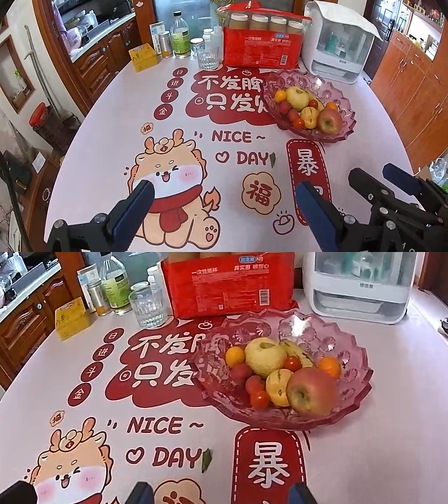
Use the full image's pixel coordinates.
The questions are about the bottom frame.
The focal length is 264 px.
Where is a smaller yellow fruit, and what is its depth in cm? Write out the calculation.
Location: (279, 387)
Endpoints: (276, 406), (280, 369)
Size in the image = √((280 - 276)² + (406 - 369)²) = 37 px
Actual size ≈ 5.4 cm
Depth = focal length × actual size / size in the image = 264 × 5.4 / 37 = 38.5 cm
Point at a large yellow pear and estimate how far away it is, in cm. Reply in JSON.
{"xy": [265, 357], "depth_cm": 39.2}
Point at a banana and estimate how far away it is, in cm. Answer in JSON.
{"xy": [298, 353], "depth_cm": 40.6}
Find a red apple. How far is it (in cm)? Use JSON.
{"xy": [310, 390], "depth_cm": 30.8}
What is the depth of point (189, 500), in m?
0.324
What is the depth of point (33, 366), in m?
0.590
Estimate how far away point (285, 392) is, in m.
0.362
